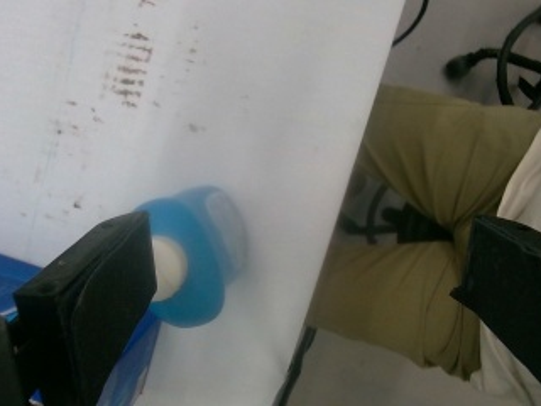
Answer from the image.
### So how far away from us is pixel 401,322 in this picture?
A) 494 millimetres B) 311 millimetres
A

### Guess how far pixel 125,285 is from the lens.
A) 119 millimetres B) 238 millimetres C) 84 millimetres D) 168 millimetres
C

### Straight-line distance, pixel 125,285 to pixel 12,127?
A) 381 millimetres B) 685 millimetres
A

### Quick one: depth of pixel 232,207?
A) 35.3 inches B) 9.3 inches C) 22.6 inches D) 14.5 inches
D

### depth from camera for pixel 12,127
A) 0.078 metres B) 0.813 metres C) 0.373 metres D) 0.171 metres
C

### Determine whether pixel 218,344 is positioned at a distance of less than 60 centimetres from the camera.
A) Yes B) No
A

